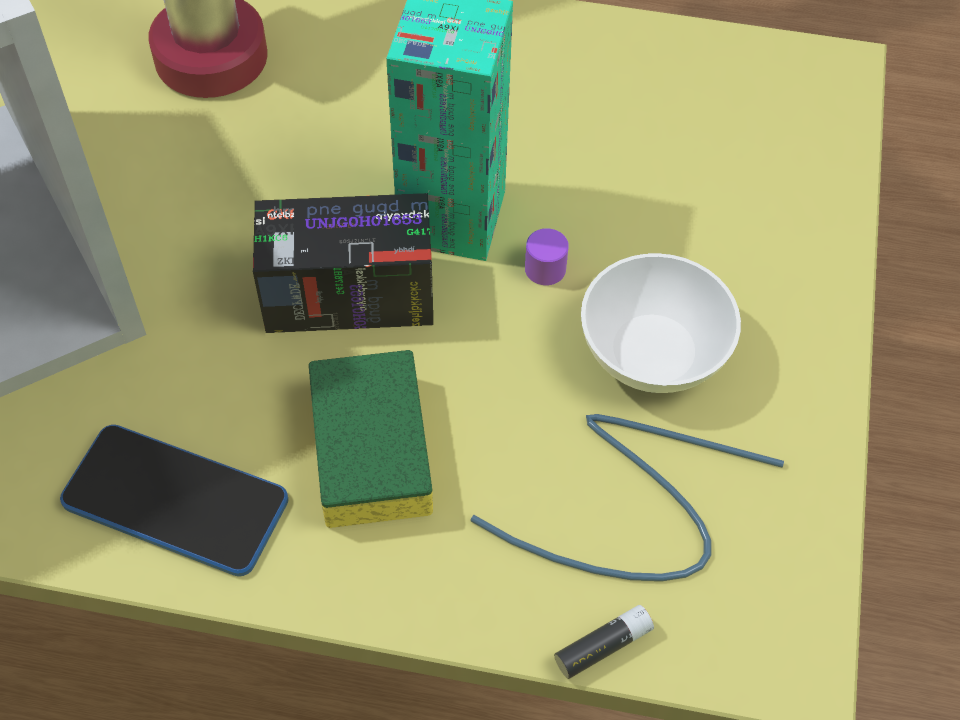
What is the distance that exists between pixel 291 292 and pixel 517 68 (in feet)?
1.048

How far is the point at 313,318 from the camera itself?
101.1 cm

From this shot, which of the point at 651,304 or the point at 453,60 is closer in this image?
the point at 453,60

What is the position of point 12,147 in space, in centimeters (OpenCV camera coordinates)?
(-36.9, -16.8, 109.6)

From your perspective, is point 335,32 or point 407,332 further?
point 335,32

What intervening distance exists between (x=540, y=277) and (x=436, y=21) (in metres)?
0.217

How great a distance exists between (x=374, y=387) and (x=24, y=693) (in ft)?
2.549

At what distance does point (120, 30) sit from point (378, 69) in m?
0.227

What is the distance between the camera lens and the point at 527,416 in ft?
3.243

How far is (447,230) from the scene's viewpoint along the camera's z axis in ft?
3.410

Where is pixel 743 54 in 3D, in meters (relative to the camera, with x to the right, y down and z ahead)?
(0.224, -0.260, 1.183)

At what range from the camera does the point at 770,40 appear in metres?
1.192

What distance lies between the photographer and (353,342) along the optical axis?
1.021 meters

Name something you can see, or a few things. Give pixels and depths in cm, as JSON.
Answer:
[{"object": "box", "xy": [452, 116], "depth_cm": 93.3}, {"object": "sponge", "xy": [370, 439], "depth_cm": 93.4}]

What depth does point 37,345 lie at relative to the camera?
996 mm

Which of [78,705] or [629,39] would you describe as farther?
[78,705]

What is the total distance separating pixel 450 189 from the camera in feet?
3.275

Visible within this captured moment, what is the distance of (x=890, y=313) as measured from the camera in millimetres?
1794
